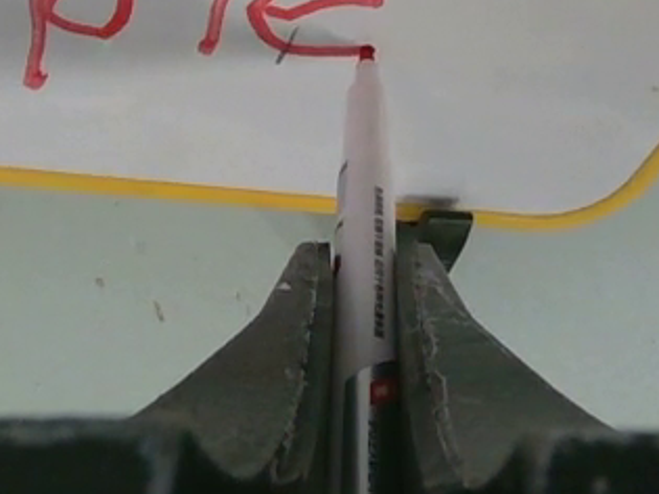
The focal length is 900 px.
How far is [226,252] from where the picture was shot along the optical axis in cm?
25.1

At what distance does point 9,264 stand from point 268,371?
6.46 inches

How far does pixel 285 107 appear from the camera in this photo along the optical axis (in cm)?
19.6

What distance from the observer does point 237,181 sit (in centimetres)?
21.8

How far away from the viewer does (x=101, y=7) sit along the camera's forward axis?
0.169 meters

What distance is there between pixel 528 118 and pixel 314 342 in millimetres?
122

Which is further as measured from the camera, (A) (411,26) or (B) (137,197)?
(B) (137,197)

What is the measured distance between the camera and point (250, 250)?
253 mm

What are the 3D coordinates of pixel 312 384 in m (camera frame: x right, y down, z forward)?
(-0.001, 0.013, 0.089)

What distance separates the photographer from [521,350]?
28.2cm

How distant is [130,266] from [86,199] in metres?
0.021

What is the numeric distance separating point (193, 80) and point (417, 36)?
0.048 metres

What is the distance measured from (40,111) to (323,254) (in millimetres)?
87

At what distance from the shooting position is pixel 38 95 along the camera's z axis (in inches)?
7.39

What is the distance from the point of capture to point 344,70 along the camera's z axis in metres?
0.188

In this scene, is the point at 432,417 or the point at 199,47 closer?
the point at 432,417

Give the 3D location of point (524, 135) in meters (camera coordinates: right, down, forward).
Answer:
(0.046, -0.027, 0.210)

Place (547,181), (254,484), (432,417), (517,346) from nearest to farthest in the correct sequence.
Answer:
(254,484) → (432,417) → (547,181) → (517,346)

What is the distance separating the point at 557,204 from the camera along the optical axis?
23.4 centimetres

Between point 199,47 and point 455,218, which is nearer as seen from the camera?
point 199,47

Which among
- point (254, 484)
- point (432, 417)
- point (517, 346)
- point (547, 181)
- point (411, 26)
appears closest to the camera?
point (254, 484)

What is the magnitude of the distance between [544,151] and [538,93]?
0.022 metres

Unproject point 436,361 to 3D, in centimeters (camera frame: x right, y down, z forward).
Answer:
(1.1, 1.1, 9.3)
